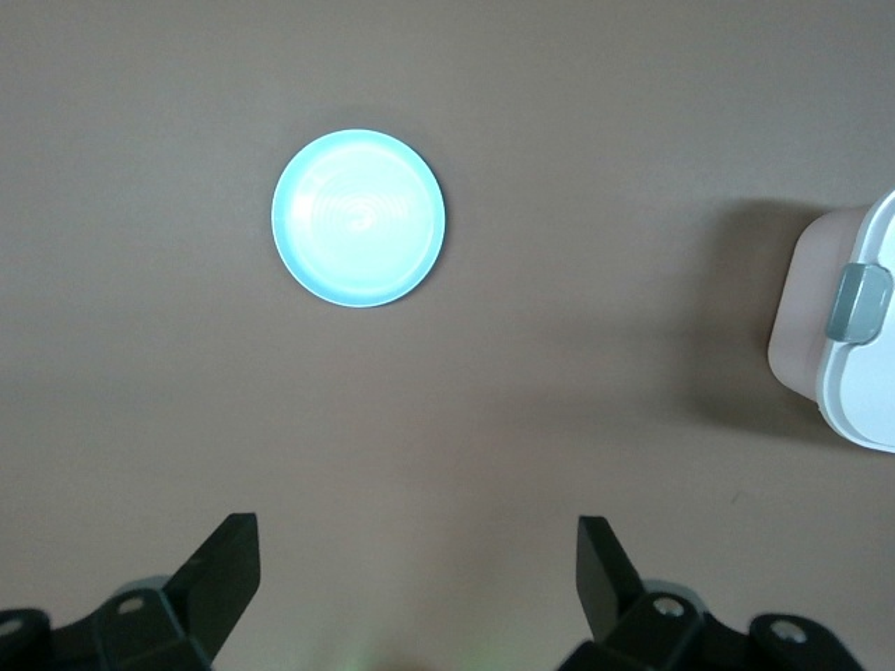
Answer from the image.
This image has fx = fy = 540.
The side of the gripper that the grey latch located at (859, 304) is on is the right.
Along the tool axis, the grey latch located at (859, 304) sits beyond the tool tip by 11.0 in.
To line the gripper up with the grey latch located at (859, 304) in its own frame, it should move 13.4 in to the right and 2.7 in up.
